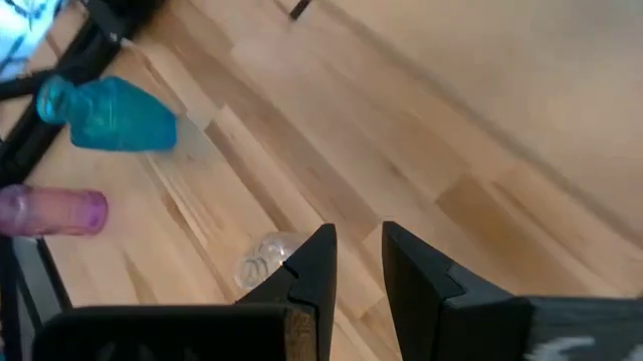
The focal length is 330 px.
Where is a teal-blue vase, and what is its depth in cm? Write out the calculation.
Location: (119, 119)
Edge pixels: (106, 77), (106, 149)
Size in the image = 149 - 77 = 72 px
True size: about 7.7 cm
Depth = focal length * true size / size in the image = 330 * 7.7 / 72 = 35.3 cm
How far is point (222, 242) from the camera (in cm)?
37.0
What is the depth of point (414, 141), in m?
0.301
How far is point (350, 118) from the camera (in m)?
0.329
